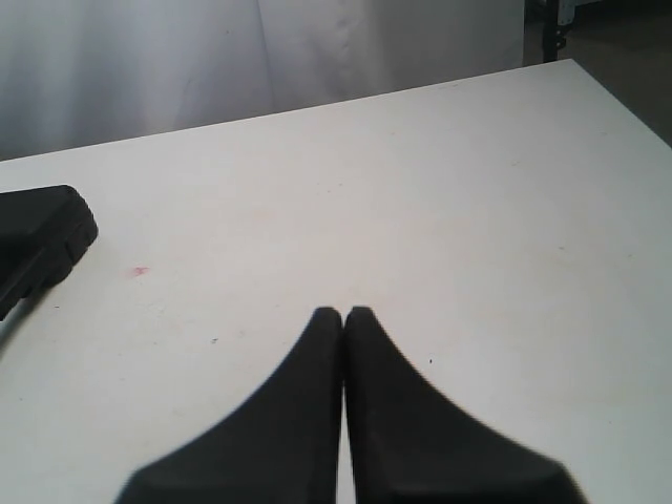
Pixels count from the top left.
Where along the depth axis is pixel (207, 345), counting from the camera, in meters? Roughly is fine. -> 0.37 m
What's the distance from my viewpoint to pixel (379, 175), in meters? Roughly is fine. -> 0.51 m
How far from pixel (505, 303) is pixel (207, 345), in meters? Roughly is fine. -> 0.21 m
